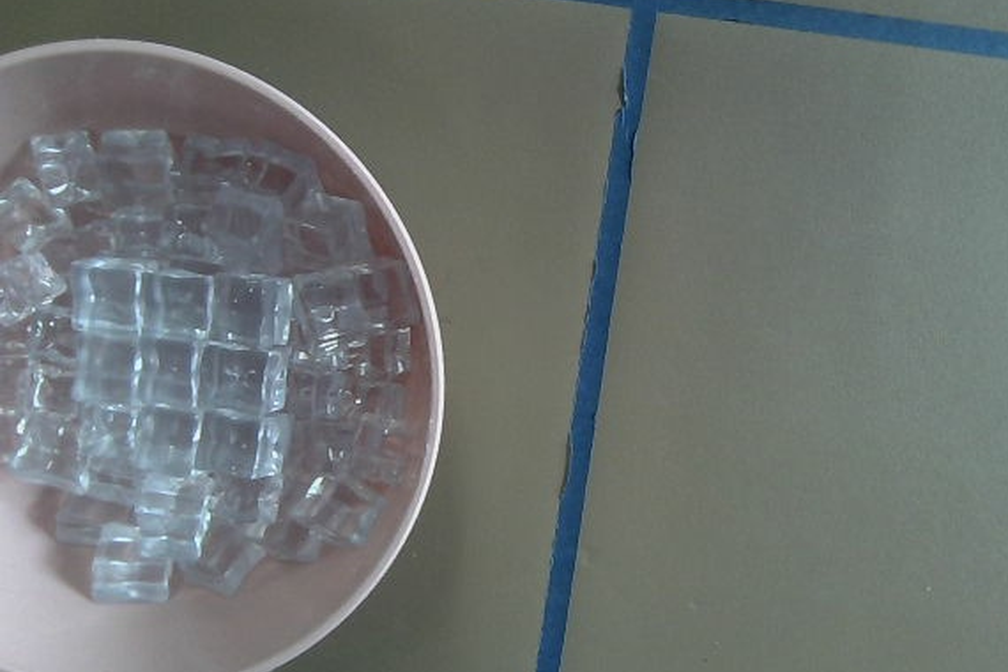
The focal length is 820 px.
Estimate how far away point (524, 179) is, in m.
0.333
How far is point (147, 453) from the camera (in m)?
0.290
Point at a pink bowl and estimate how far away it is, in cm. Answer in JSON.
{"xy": [198, 644], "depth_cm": 28.0}
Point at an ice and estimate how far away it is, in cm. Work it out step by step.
Position in the image: (131, 570)
Opposite edges: (94, 561), (172, 567)
Span in pixels = √((172 - 94)² + (567 - 561)²) = 78 px
True span ≈ 2.7 cm
Distance = focal length · true span / span in pixels = 820 · 2.7 / 78 = 28.4 cm
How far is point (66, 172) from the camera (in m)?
0.285
